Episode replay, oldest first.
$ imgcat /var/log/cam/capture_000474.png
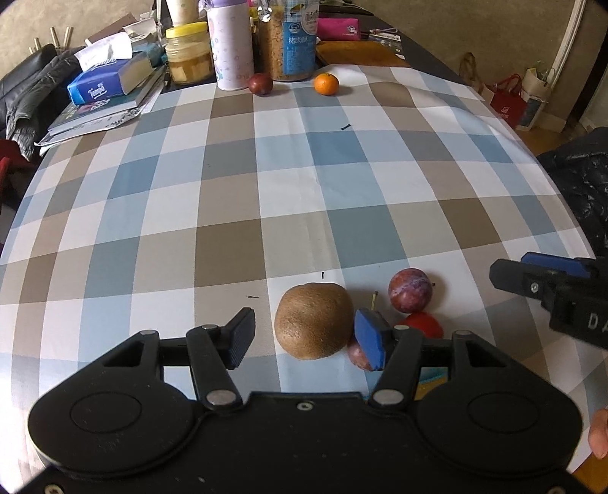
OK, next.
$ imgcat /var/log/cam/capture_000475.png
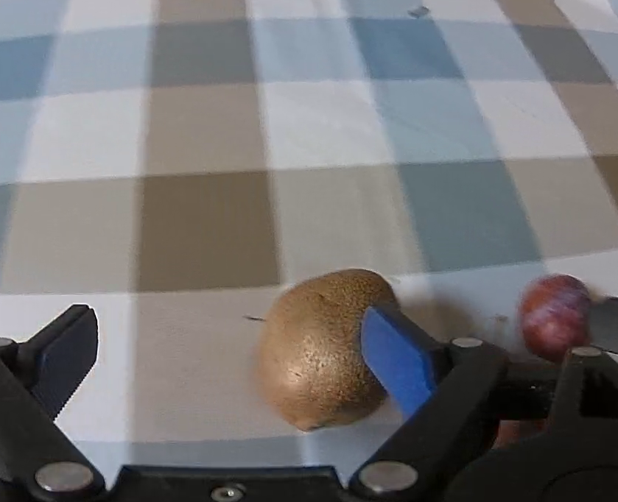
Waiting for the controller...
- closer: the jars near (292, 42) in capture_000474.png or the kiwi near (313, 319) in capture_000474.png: the kiwi
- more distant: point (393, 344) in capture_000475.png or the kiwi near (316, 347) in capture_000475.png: the kiwi near (316, 347) in capture_000475.png
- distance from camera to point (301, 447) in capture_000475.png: 19.9 centimeters
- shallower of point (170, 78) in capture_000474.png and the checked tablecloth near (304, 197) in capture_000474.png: the checked tablecloth near (304, 197) in capture_000474.png
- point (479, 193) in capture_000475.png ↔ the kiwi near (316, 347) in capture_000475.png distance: 14.8 centimeters
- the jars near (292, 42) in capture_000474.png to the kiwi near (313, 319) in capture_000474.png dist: 40.3 centimeters
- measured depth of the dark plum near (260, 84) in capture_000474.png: 37.1 centimeters
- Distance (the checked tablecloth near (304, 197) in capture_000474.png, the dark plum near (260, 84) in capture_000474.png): 22.2 centimeters
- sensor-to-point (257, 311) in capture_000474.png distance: 22.3 centimeters
